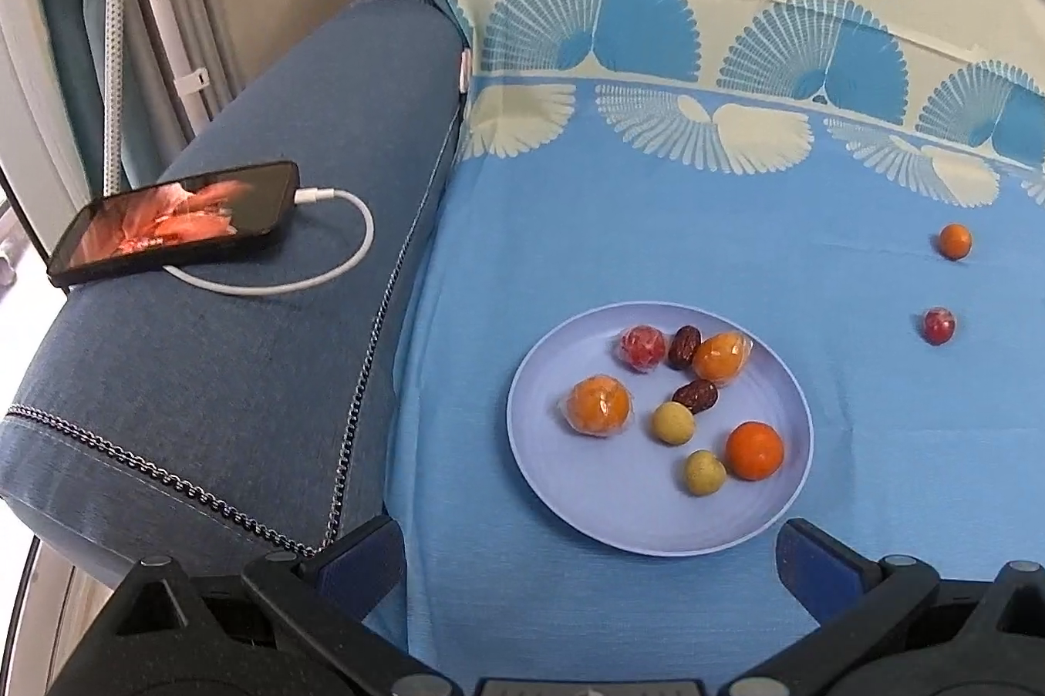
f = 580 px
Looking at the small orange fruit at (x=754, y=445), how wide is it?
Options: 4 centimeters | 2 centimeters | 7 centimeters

4 centimeters

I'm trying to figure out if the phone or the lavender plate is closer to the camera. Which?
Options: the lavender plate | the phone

the phone

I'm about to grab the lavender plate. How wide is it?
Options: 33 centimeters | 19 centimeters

19 centimeters

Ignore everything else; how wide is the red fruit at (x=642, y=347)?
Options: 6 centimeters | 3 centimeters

3 centimeters

